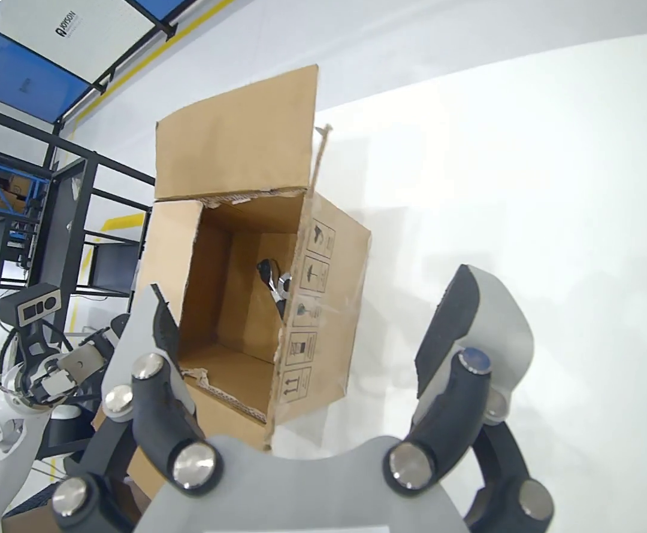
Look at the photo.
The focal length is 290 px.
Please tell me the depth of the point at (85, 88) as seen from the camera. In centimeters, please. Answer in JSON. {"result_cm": 266.7}
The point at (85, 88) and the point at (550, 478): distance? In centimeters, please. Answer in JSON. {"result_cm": 406.7}
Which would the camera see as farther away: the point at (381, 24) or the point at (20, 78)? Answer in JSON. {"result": "point at (20, 78)"}
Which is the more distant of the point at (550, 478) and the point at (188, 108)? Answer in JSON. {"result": "point at (188, 108)"}
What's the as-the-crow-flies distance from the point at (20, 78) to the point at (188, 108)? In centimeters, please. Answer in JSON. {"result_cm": 368.6}
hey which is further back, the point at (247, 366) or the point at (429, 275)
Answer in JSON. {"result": "point at (247, 366)"}
